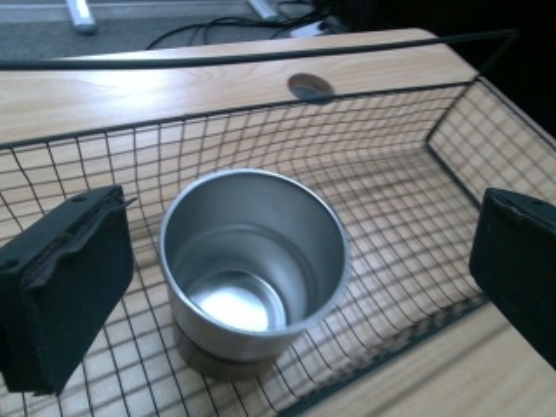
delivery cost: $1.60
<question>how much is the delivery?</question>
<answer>$1.60</answer>
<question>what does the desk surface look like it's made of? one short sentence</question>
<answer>it looks like light wood or a wood-effect laminate.</answer>
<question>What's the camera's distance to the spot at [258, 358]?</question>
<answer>160 millimeters</answer>
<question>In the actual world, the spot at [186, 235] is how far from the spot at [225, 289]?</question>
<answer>48 millimeters</answer>
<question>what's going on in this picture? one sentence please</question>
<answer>a shiny metal cup sits in a black wire mesh basket on a light wooden desk, with dark gripper fingers at the left and right edges.</answer>
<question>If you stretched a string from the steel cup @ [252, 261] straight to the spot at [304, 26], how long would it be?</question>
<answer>1692 millimeters</answer>
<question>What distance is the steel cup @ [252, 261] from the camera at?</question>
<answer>214 millimeters</answer>
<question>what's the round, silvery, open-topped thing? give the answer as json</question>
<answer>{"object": "metal cup"}</answer>
